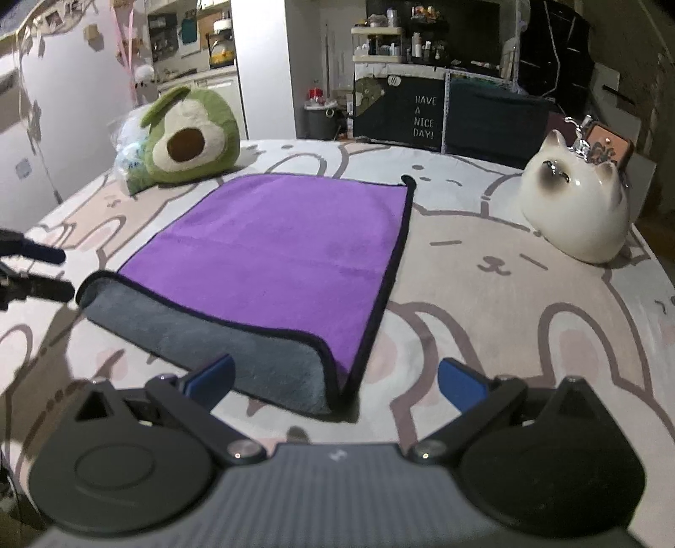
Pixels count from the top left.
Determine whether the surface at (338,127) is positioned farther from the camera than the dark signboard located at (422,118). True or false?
True

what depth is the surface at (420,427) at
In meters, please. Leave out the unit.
0.180

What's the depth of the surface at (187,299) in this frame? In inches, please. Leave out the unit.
10.5

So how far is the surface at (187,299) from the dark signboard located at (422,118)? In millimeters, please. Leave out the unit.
2029

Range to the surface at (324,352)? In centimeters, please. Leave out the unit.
19.5

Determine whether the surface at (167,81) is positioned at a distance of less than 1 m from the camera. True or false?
False

